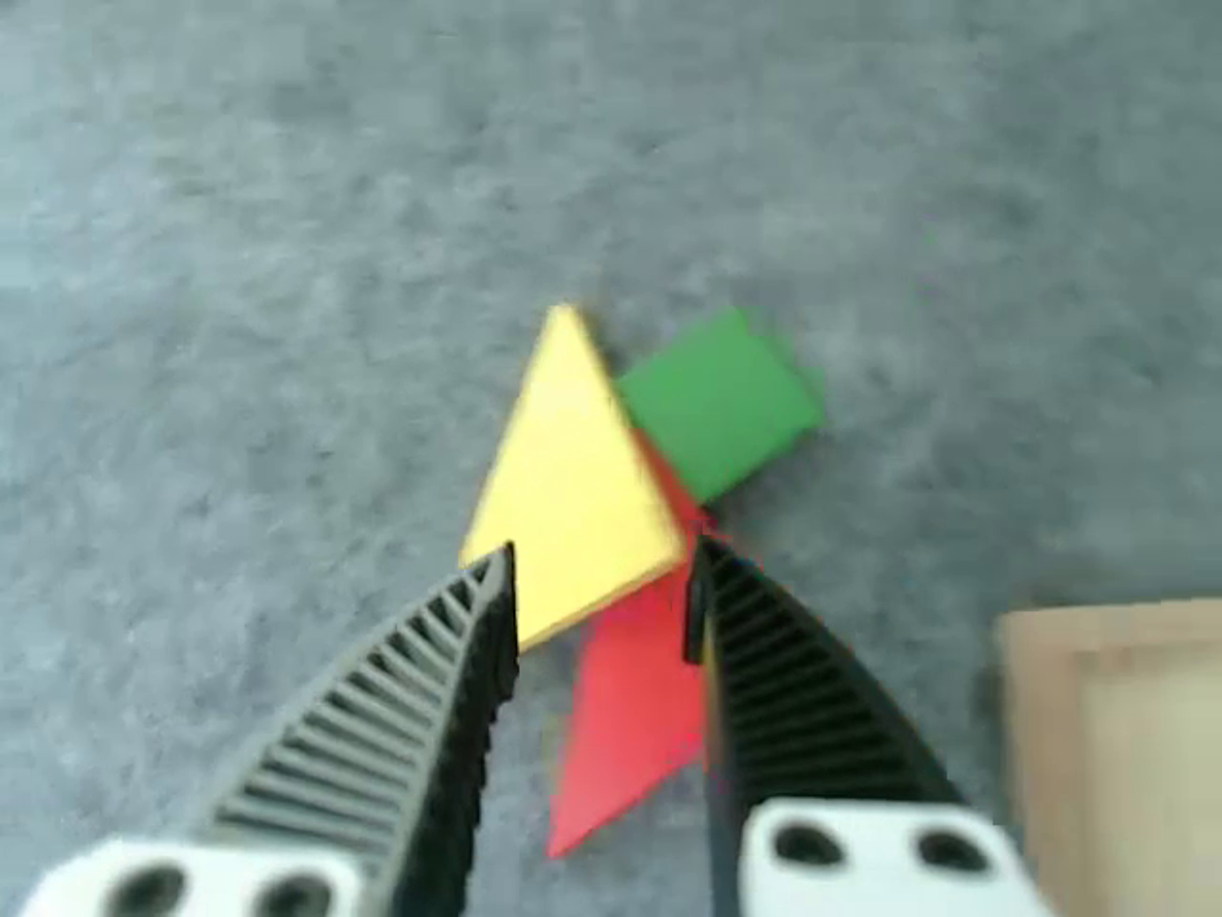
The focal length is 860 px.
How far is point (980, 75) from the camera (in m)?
0.210
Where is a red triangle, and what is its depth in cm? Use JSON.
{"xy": [631, 698], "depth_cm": 18.5}
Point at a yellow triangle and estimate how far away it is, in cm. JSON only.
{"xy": [569, 480], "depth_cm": 18.9}
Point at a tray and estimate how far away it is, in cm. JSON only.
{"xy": [1041, 726], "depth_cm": 18.1}
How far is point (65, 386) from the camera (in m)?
0.227
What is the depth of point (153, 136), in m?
0.239
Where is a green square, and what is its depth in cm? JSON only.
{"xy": [720, 402], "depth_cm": 19.2}
